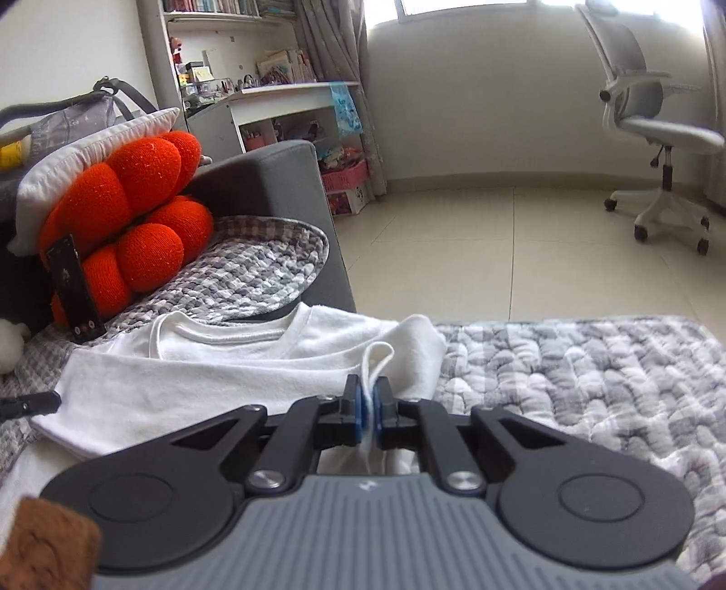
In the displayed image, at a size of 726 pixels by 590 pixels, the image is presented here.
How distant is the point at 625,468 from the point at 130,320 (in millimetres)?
518

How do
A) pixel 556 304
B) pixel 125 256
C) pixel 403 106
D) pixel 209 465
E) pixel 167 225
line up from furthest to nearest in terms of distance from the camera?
pixel 403 106 > pixel 556 304 > pixel 167 225 > pixel 125 256 > pixel 209 465

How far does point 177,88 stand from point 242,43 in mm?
747

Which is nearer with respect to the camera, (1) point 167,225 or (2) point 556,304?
(1) point 167,225

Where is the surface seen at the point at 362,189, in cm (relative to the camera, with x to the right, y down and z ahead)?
(-1.1, -64.9, 189.7)

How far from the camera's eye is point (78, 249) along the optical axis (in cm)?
38.3

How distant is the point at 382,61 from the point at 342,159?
666 millimetres

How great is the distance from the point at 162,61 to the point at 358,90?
1.101m

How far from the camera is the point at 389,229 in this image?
155.2 cm

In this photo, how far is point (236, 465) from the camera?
66mm

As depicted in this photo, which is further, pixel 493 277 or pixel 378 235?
pixel 378 235

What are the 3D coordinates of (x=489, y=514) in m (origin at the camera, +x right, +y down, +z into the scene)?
(0.021, 0.036, 0.046)

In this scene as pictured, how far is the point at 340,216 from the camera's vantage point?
187.0 centimetres

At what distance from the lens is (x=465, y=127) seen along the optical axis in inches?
65.51

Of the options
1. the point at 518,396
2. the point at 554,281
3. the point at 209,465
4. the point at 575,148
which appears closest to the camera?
the point at 209,465

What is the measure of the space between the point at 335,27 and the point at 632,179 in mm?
1889

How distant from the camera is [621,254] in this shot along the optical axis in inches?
37.09

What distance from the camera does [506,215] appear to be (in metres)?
1.409

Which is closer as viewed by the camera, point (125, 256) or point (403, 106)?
point (125, 256)

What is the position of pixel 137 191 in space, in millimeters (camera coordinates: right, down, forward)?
(-354, -171, 418)

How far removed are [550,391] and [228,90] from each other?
1.744 m

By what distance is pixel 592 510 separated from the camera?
40 mm

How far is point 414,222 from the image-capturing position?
155.3 centimetres
